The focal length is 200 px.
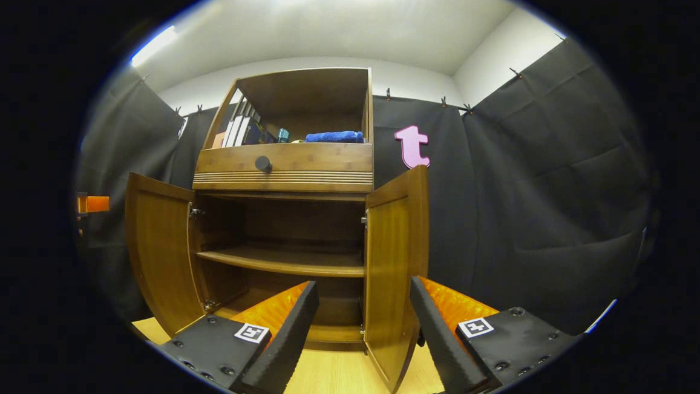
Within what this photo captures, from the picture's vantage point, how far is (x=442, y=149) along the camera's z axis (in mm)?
1005

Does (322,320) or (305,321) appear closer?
(305,321)

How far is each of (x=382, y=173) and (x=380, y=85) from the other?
1.644 metres

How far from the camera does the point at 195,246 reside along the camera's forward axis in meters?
0.468

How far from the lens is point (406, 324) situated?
0.673 feet

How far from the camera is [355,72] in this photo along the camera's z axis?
66.4 centimetres

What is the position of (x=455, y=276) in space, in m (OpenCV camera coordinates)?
(0.560, 0.481, 0.847)

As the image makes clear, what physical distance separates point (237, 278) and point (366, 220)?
2.255 feet

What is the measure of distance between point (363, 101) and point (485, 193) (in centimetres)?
84.9

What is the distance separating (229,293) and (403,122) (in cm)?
133.0

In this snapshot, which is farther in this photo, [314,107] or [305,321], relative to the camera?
[314,107]

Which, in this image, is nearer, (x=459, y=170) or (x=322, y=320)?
(x=322, y=320)

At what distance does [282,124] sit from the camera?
0.938 metres

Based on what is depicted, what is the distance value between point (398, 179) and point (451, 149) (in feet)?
3.083

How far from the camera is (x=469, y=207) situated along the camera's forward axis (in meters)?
0.918

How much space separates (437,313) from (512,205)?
950 mm

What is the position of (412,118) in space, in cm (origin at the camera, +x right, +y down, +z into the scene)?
(37.6, -54.4, 104.9)

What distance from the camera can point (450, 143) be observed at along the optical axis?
1.014 m

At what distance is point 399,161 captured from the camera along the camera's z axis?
978 mm

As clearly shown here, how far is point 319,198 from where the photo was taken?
501mm

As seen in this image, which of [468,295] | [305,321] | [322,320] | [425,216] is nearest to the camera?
[305,321]

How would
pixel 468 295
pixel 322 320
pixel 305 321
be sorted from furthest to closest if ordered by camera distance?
pixel 468 295, pixel 322 320, pixel 305 321

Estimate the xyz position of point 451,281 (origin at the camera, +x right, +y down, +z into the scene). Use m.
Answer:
(0.534, 0.514, 0.846)
